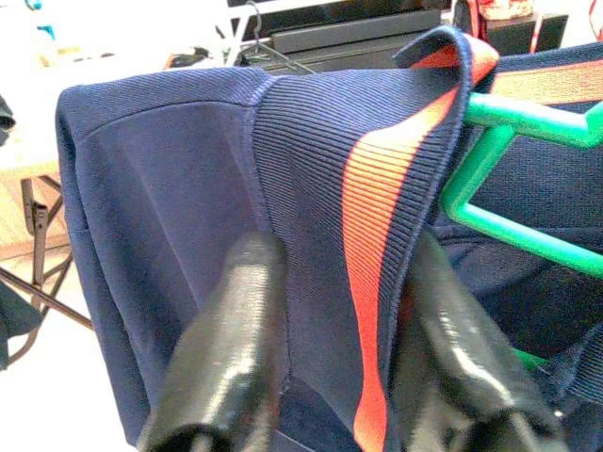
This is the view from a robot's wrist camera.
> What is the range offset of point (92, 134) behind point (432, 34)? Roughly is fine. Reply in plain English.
That's about 7 cm.
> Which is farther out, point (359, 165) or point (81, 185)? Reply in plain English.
The more distant is point (81, 185).
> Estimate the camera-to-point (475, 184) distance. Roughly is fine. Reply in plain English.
I'd estimate 9 cm.
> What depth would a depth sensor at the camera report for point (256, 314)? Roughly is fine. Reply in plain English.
6 cm, roughly.
